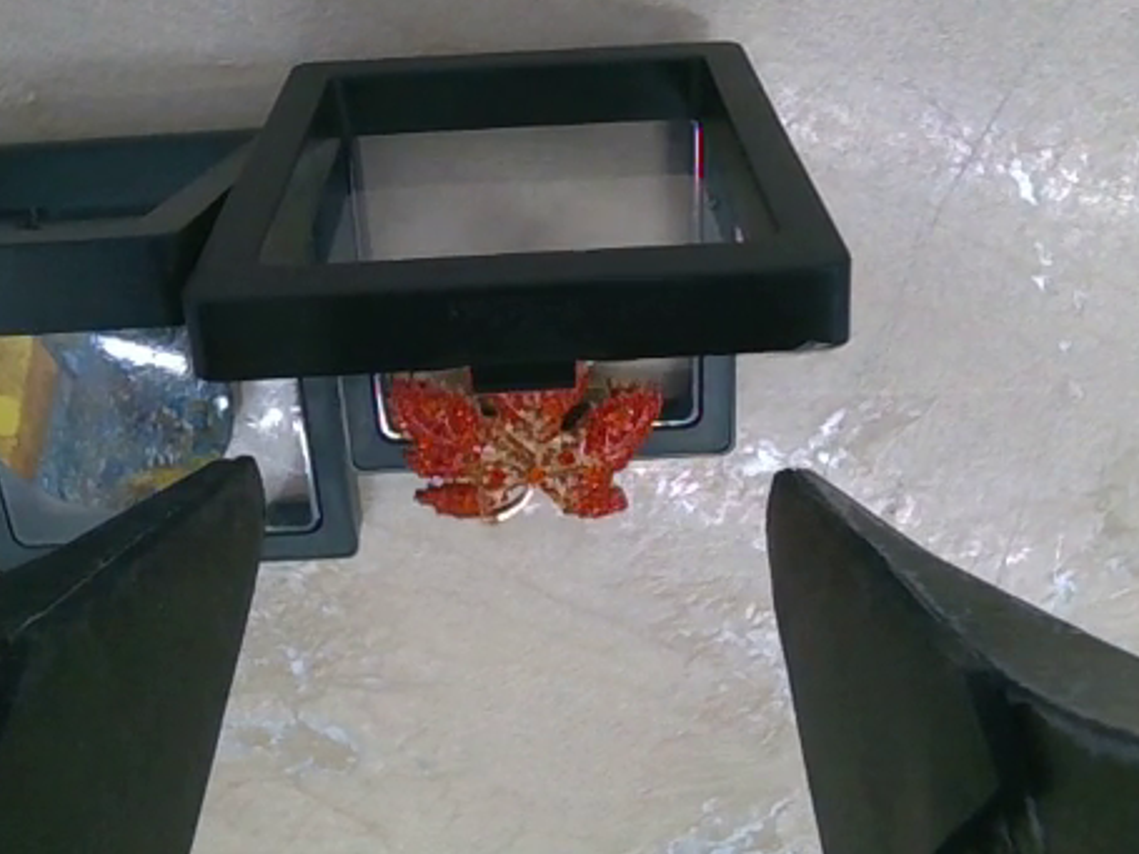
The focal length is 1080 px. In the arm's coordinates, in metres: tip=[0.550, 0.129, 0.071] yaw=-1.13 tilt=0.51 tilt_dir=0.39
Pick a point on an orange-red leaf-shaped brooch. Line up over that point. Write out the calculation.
Orange-red leaf-shaped brooch: pixel (526, 444)
Spot straight below the gripper: (517, 342)
Error right in the picture ≈ 0.001 m
Error up in the picture ≈ -0.014 m
Picture right, in the arm's axes = (cos(yaw), sin(yaw)) = (cos(-1.13), sin(-1.13)) = (0.427, -0.904)
Picture up, in the arm's axes = (-sin(yaw), cos(yaw)) = (0.904, 0.427)
Move = error right × picture right + error up × picture up = 0.001 × (0.427, -0.904) + (-0.014) × (0.904, 0.427) = (-0.012, -0.007) m
Goal = tip + move = (0.550, 0.129) + (-0.012, -0.007) = (0.538, 0.122) m
Length of the move = √((-0.012)² + (-0.007)²) = 0.014 m
Already lined up (within 0.02 m)? 0.014 < 0.02, so yes
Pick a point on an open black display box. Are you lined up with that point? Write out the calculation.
Open black display box: pixel (516, 299)
Spot straight below the gripper: (517, 342)
Error right in the picture ≈ 0.001 m
Error up in the picture ≈ 0.036 m
Picture right, in the arm's axes = (cos(yaw), sin(yaw)) = (cos(-1.13), sin(-1.13)) = (0.427, -0.904)
Picture up, in the arm's axes = (-sin(yaw), cos(yaw)) = (0.904, 0.427)
Move = error right × picture right + error up × picture up = 0.001 × (0.427, -0.904) + 0.036 × (0.904, 0.427) = (0.033, 0.014) m
Goal = tip + move = (0.550, 0.129) + (0.033, 0.014) = (0.583, 0.143) m
Length of the move = √(0.033² + 0.014²) = 0.036 m
Lined up (within 0.02 m)? 0.036 ≥ 0.02, so no
